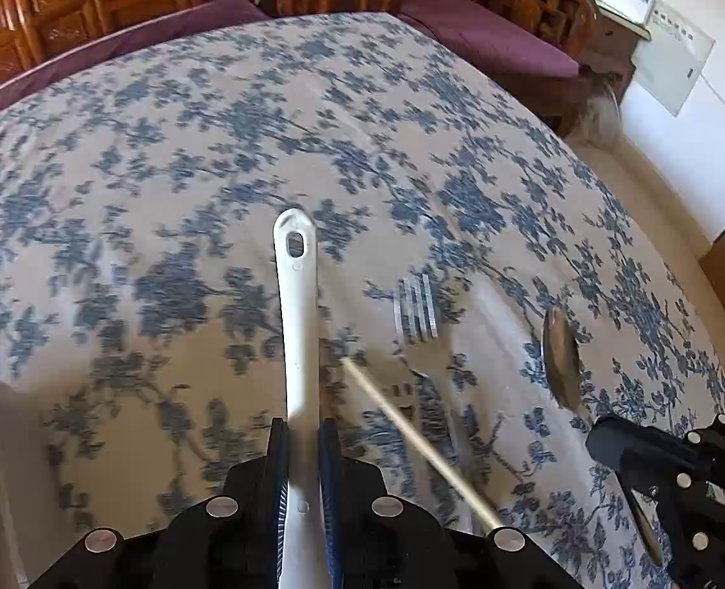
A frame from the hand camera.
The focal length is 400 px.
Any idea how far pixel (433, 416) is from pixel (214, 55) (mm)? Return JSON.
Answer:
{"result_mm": 489}
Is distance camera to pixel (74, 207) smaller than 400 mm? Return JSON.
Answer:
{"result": true}
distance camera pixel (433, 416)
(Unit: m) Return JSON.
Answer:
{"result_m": 0.21}
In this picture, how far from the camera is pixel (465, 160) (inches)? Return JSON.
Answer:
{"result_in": 13}
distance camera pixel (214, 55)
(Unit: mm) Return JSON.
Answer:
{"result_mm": 419}
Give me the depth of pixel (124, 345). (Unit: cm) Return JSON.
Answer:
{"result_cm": 20}
